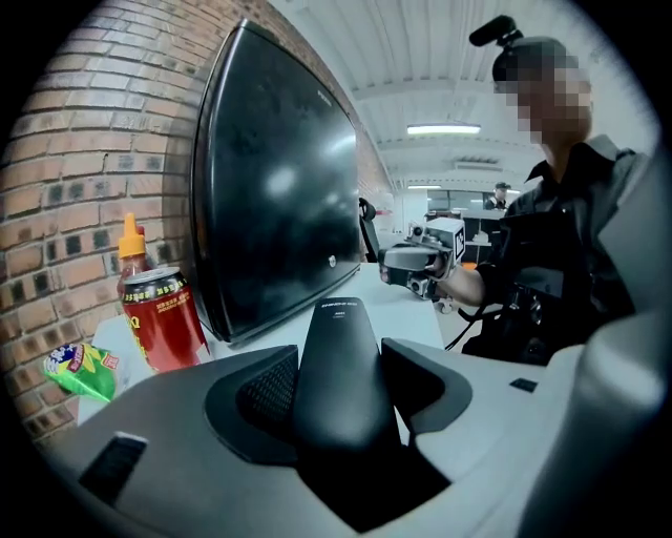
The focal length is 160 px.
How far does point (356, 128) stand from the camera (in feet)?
5.20

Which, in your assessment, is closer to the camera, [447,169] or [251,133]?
[251,133]

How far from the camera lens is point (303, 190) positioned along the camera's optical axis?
9.00 inches

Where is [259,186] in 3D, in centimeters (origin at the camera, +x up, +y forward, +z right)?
(9.4, 16.0, -8.9)

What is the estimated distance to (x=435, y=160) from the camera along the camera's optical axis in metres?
3.21

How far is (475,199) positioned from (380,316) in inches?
224.44

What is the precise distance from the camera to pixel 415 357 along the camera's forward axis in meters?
0.06

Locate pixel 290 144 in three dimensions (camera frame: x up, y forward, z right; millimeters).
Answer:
(177, 188, -67)

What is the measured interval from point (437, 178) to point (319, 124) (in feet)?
16.61

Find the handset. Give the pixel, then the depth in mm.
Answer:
[342, 356], 85 mm

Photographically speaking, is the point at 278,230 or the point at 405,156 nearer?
the point at 278,230

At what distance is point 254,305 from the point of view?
171mm

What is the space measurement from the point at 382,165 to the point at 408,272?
12.976 ft

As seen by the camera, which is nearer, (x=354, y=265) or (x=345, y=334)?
(x=345, y=334)

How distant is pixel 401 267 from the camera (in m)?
0.24

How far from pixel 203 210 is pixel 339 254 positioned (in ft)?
0.89

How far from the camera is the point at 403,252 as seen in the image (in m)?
0.23

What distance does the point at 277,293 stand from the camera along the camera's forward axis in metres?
0.20
